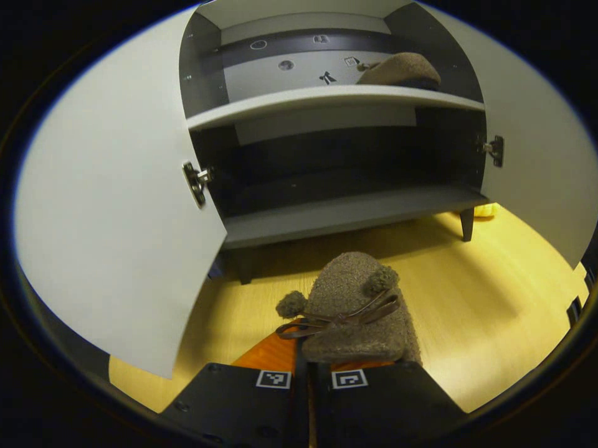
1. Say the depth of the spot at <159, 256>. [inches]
5.7 in
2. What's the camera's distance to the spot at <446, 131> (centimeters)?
30.3 cm
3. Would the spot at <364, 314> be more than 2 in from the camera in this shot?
Yes
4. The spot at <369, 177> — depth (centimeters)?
39.7 cm
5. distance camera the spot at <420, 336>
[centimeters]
19.5 cm
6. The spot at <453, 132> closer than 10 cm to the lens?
No
